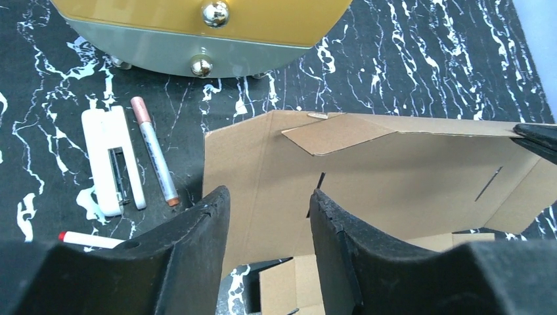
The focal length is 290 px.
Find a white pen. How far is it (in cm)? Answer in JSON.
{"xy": [138, 104], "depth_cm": 29.9}
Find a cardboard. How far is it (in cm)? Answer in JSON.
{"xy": [430, 176], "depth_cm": 31.2}
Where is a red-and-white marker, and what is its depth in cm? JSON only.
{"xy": [72, 237], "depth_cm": 25.6}
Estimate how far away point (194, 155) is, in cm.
31.9
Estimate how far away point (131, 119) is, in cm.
30.3
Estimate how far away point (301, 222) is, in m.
0.297
